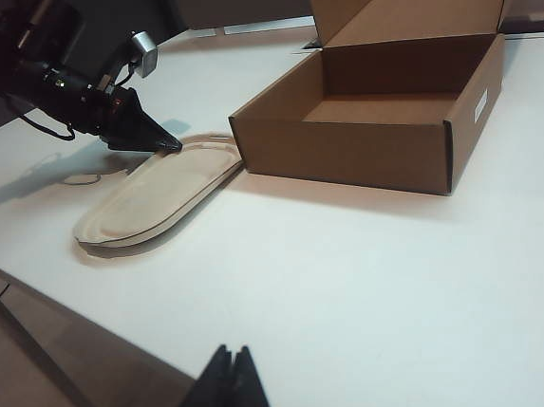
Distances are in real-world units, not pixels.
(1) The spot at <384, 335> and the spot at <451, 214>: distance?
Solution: 115 mm
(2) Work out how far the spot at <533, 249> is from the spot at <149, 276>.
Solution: 274 mm
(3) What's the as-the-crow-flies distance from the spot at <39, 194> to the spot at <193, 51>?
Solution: 519 mm
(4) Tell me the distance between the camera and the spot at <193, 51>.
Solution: 932 mm
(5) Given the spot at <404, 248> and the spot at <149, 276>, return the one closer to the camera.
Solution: the spot at <404, 248>
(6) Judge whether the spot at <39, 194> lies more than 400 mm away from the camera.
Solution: yep
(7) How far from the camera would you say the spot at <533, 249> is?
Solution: 271 mm
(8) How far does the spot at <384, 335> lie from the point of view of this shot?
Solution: 249 mm
